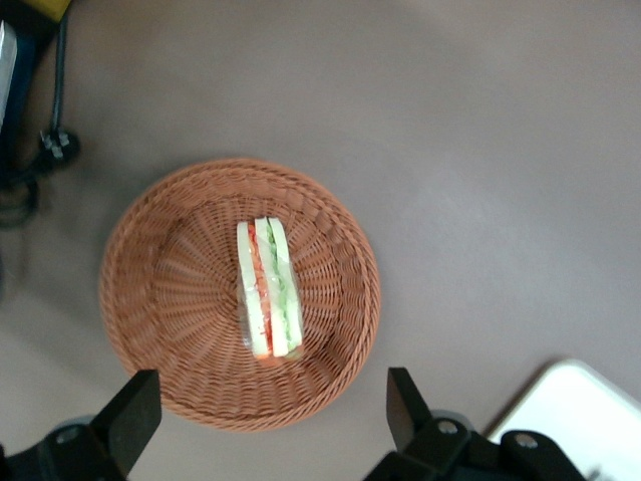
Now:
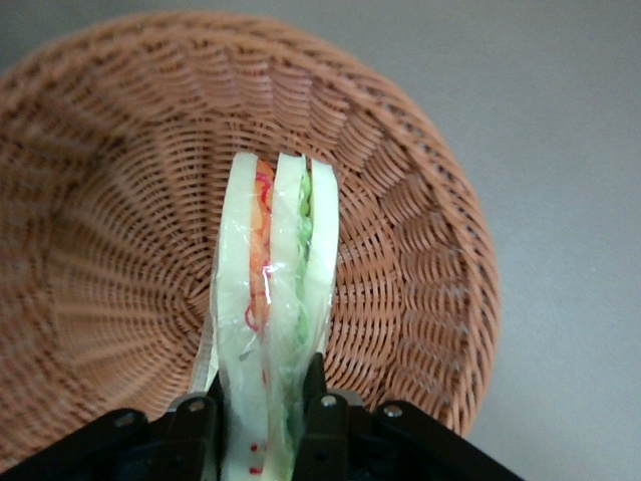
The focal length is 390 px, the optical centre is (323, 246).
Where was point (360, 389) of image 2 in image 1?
[327, 324]
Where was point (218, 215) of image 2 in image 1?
[235, 247]
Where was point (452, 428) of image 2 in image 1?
[368, 326]
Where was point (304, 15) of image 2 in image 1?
[258, 140]
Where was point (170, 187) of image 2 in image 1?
[209, 238]
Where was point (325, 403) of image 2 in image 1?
on the gripper
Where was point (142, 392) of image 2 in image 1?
[213, 348]
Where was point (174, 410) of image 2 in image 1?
on the gripper
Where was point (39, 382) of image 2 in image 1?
[160, 351]
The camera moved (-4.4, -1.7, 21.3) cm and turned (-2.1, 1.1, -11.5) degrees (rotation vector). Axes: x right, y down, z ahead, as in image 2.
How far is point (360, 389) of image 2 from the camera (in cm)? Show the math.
Match in image 1: (327, 324)
Lens distortion: small
With the camera's turn undone = (327, 324) rotated by (2.1, -1.1, 11.5) degrees = (305, 308)
Disparity in y = 308 - 389 = -81 px
Pixels from centre = 308 - 246 = 62 px
Depth = (focal length * move down - pixels from centre * move ahead) / disparity = (390 * (-1.7) - 62 * 21.3) / (-81) = (-663 - 1320.6) / (-81) = -1983.6 / (-81) = 24.5 cm
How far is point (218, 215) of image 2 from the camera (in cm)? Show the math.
Match in image 1: (235, 247)
Lens distortion: small
With the camera's turn undone = (235, 247) rotated by (2.1, -1.1, 11.5) degrees = (230, 214)
Disparity in x = 230 - 218 = 12 px
Pixels from centre = 230 - 323 = -93 px
Depth = (focal length * move right - pixels from centre * move ahead) / disparity = (390 * (-4.4) - (-93) * 21.3) / 12 = (-1716 - (-1980.9)) / 12 = 264.9 / 12 = 22.1 cm
